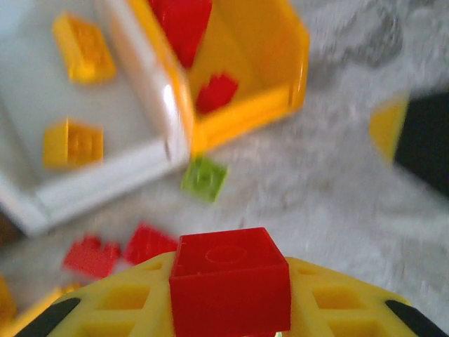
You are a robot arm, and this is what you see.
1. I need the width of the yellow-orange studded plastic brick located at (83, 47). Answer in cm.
about 3.8 cm
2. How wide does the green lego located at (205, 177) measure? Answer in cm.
about 3.1 cm
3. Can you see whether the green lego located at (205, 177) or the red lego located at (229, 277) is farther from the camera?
the green lego
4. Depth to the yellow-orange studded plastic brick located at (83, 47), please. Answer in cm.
about 21.4 cm
